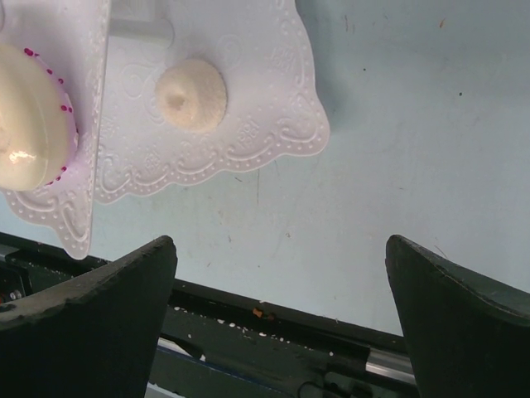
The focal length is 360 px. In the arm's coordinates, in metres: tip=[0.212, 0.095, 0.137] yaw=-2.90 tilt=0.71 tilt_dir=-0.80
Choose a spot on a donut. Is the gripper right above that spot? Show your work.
Donut: pixel (5, 101)
Going straight down, the gripper lands at: (353, 176)
Error right in the image ≈ -0.108 m
Error up in the image ≈ 0.059 m
Image right, in the arm's axes = (cos(yaw), sin(yaw)) = (cos(-2.90), sin(-2.90)) = (-0.971, -0.239)
Image up, in the arm's axes = (-sin(yaw), cos(yaw)) = (0.239, -0.971)
Move = error right × image right + error up × image up = -0.108 × (-0.971, -0.239) + 0.059 × (0.239, -0.971) = (0.119, -0.031) m
Target = tip + move = (0.212, 0.095) + (0.119, -0.031) = (0.331, 0.064) m
Length of the move = √(0.119² + (-0.031)²) = 0.123 m
Lined up (within 0.02 m)? 0.123 ≥ 0.02, so no
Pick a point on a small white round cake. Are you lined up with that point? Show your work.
Small white round cake: pixel (190, 89)
Going straight down, the gripper lands at: (353, 176)
Error right in the image ≈ -0.115 m
Error up in the image ≈ 0.064 m
Image right, in the arm's axes = (cos(yaw), sin(yaw)) = (cos(-2.90), sin(-2.90)) = (-0.971, -0.239)
Image up, in the arm's axes = (-sin(yaw), cos(yaw)) = (0.239, -0.971)
Move = error right × image right + error up × image up = -0.115 × (-0.971, -0.239) + 0.064 × (0.239, -0.971) = (0.127, -0.035) m
Target = tip + move = (0.212, 0.095) + (0.127, -0.035) = (0.339, 0.060) m
Length of the move = √(0.127² + (-0.035)²) = 0.132 m
Lined up (within 0.02 m)? 0.132 ≥ 0.02, so no
